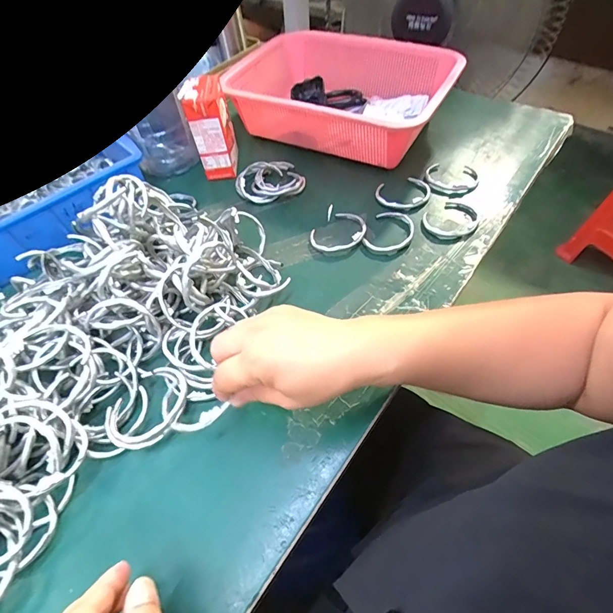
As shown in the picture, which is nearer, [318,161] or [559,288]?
[318,161]

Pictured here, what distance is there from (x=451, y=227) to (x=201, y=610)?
414 millimetres

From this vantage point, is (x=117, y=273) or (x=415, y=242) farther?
(x=415, y=242)

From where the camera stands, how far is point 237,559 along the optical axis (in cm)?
26.4

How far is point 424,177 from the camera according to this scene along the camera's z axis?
48.6 centimetres

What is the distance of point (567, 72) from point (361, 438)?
1790mm

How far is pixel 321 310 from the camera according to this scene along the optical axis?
38.8 centimetres

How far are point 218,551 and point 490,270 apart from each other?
1.195 meters

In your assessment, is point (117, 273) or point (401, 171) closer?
point (117, 273)

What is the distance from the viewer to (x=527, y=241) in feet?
4.569

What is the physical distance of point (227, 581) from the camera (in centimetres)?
25.6

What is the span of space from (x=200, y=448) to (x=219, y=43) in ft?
2.091

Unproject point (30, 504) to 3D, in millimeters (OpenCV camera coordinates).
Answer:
(-187, 134, 259)

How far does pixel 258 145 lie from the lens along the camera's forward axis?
562mm

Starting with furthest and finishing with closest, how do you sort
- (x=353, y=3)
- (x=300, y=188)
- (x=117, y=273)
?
(x=353, y=3) > (x=300, y=188) > (x=117, y=273)

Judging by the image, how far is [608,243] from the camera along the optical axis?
3.855 ft

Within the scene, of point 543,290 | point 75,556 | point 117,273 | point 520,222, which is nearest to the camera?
point 75,556

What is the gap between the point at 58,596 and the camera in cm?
25.9

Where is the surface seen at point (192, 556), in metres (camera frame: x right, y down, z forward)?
(-0.080, 0.174, 0.266)

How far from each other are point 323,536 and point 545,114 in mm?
668

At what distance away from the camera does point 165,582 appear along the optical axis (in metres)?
0.258

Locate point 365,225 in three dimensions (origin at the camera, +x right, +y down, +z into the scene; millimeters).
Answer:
(68, -93, 440)

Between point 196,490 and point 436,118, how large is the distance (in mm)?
564
